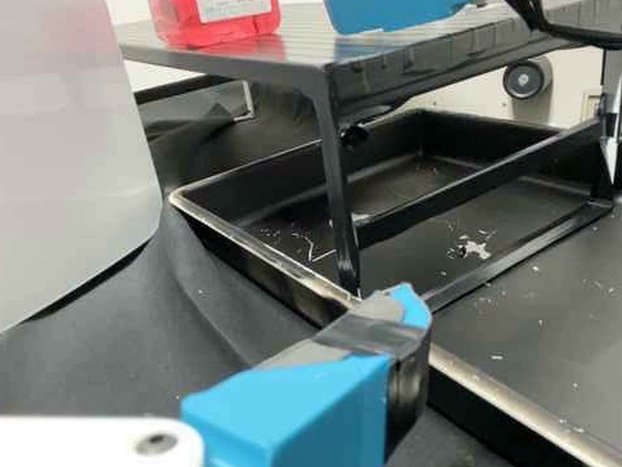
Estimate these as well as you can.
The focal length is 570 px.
Let me know the depth of point (9,205). (in inches)
=> Approximately 14.7 inches.
What's the range from the camera to point (440,57), in inches?
=> Roughly 11.1 inches from the viewpoint.
Work out how far point (413,128) is from the camera's viewpoint. (in inches)
=> The depth is 22.9 inches.
How long would a straight line from point (413,128) to point (440,57) be, in inches?
=> 11.9 inches or so.
Checking: how far is point (212,3) from my camera right now, in inches?
=> It's 14.9 inches away.
the depth at point (469,93), in inches?
=> Estimated at 24.0 inches.
